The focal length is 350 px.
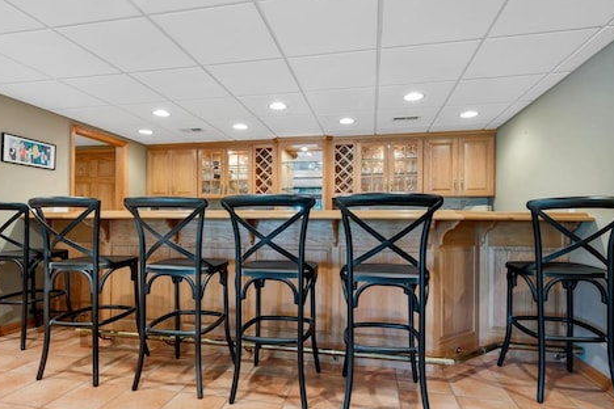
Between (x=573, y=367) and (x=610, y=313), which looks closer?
(x=610, y=313)

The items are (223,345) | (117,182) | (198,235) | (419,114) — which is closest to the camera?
(198,235)

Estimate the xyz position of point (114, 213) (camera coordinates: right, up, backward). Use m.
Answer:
(-1.41, -0.07, -2.55)

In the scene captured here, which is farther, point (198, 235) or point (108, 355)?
point (108, 355)

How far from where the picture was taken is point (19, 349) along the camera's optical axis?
2.69m

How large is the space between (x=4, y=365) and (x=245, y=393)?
1.80 meters

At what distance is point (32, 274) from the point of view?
3139 millimetres

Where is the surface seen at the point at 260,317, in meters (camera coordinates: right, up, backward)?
(-0.28, -0.67, -2.05)

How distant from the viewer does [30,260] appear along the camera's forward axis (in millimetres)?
2906

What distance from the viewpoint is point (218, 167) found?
5314 mm

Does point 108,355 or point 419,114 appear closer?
point 108,355

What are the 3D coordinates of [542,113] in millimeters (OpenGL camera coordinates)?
(2136, 824, -3324)

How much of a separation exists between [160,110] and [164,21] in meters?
1.81

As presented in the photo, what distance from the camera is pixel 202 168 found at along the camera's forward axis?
17.4 ft

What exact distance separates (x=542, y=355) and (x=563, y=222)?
3.10ft

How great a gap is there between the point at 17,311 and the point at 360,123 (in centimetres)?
407

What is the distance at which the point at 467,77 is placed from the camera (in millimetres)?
2926

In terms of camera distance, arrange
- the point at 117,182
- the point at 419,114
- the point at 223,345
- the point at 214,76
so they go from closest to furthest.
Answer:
the point at 223,345, the point at 214,76, the point at 419,114, the point at 117,182

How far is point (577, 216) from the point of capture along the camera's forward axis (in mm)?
2349

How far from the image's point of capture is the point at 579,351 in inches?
95.9

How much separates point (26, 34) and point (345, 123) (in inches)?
120

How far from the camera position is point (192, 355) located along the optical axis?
100.0 inches

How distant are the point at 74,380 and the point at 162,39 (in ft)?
7.28
